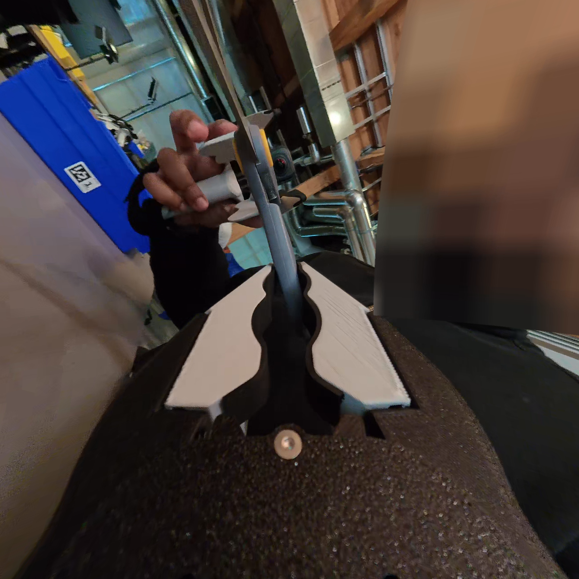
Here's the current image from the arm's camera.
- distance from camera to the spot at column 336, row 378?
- The camera is 2.8 inches from the spot at column 336, row 378.
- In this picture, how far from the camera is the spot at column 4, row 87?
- It's 13.5 inches away.
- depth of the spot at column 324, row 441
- I'd estimate 2.1 inches.
